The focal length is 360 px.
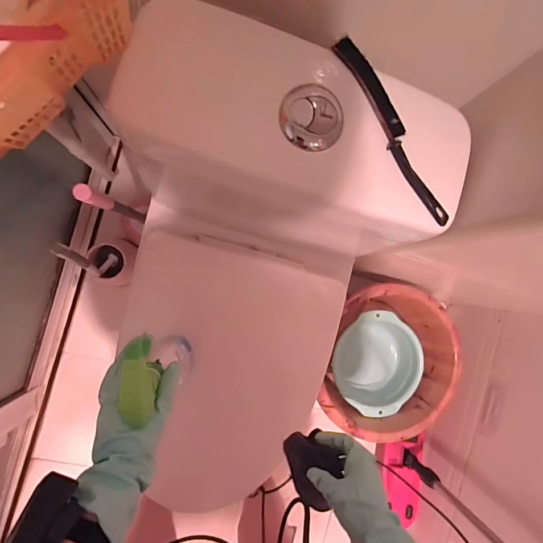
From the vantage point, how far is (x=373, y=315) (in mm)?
981

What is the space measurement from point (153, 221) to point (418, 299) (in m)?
0.66

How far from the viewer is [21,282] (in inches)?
31.55

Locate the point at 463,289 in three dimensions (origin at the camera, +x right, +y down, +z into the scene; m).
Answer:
(0.613, 0.059, 1.116)

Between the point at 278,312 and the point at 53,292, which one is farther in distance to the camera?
the point at 53,292

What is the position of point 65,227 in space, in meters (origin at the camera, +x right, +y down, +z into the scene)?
(-0.520, -0.111, 0.937)

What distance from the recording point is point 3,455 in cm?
100.8

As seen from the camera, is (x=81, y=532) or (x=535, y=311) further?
(x=535, y=311)

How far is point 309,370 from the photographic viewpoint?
715mm

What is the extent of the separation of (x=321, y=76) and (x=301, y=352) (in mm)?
501

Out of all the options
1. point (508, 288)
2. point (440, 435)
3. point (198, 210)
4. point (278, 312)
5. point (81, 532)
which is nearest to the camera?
point (81, 532)

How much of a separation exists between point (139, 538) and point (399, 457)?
0.76 metres

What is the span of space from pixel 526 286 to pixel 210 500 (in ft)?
2.95

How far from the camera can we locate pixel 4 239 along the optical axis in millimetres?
716

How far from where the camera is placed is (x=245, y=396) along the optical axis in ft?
2.48

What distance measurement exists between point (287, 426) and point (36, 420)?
2.483 feet

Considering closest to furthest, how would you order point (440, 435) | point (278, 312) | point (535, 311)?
point (278, 312) < point (535, 311) < point (440, 435)

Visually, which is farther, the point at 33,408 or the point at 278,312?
the point at 33,408

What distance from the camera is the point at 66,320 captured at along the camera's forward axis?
1.04 meters

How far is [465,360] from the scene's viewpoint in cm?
105.0

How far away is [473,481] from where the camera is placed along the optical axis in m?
0.90

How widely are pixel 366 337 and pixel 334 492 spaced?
0.67 meters

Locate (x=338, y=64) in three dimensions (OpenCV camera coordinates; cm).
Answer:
(7.1, -21.8, 38.0)
